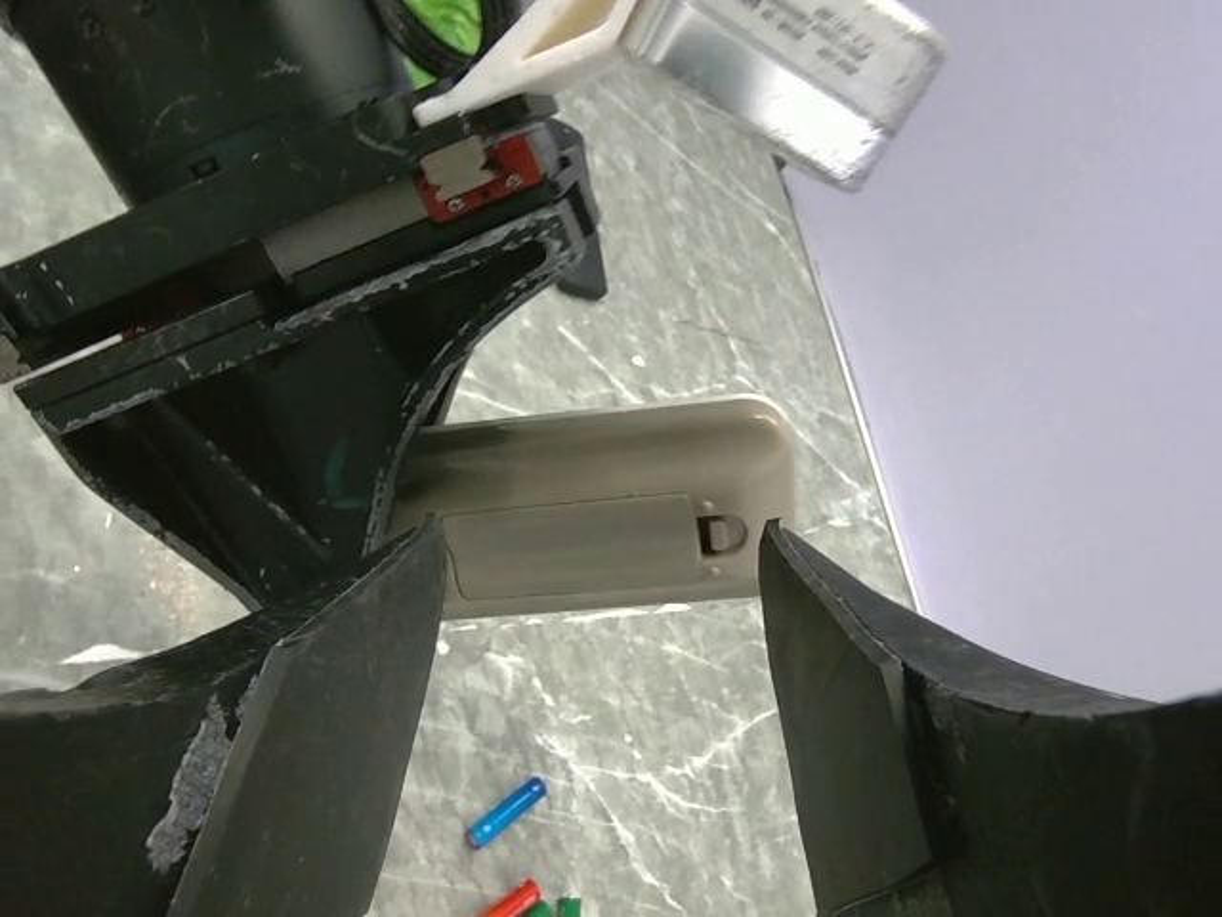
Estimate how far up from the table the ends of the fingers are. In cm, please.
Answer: 23.2 centimetres
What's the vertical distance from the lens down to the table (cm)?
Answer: 34.5 centimetres
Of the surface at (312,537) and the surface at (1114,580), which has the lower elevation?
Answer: The surface at (1114,580)
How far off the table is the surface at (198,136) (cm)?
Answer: 24.2 centimetres
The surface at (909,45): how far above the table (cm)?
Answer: 31.9 centimetres
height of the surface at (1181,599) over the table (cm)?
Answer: 18.9 centimetres
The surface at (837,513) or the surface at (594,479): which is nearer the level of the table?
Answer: The surface at (837,513)
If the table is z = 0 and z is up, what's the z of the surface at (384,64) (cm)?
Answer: 25.3 centimetres
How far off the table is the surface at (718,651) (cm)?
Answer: 0.0 centimetres
